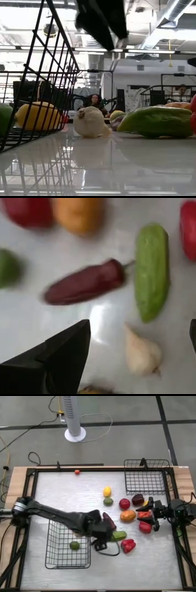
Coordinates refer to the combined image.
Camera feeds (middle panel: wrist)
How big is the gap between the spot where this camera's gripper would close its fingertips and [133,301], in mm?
139

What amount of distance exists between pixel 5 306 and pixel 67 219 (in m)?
0.162

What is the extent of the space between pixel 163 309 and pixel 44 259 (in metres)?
0.190

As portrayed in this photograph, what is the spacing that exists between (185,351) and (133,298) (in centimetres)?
10.0

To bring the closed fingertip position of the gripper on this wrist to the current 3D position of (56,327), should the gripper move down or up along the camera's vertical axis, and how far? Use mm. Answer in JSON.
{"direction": "down", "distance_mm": 26}

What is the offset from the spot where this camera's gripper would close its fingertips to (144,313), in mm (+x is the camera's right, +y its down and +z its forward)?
(32, 1, 107)

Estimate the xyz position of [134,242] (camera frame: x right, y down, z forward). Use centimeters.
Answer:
(5.2, -7.7, 24.9)

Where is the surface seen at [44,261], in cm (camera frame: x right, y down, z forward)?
(-7.9, -5.2, 28.0)

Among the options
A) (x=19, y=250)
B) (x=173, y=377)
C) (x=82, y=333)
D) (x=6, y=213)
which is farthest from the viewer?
(x=19, y=250)

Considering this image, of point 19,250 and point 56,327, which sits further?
point 19,250

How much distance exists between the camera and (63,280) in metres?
0.237

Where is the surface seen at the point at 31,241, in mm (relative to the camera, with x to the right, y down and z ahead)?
(-100, -84, 287)

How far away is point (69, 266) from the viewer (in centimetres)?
27.0

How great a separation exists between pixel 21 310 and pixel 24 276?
0.170ft

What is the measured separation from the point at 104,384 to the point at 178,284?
0.172 meters

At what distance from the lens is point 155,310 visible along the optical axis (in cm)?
21.0

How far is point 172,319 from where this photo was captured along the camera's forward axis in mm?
227

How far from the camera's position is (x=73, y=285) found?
232mm

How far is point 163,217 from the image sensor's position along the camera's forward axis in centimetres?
24.2

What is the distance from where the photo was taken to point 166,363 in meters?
0.224

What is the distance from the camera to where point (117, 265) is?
22.0cm

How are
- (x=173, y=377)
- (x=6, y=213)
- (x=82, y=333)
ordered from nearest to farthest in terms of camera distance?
(x=82, y=333), (x=173, y=377), (x=6, y=213)

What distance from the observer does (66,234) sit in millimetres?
275

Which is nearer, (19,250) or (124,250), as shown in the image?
(124,250)

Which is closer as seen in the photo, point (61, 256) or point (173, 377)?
point (173, 377)

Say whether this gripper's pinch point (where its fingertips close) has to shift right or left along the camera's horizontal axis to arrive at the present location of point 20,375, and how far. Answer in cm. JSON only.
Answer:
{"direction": "left", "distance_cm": 4.6}

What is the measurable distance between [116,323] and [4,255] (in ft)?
0.597
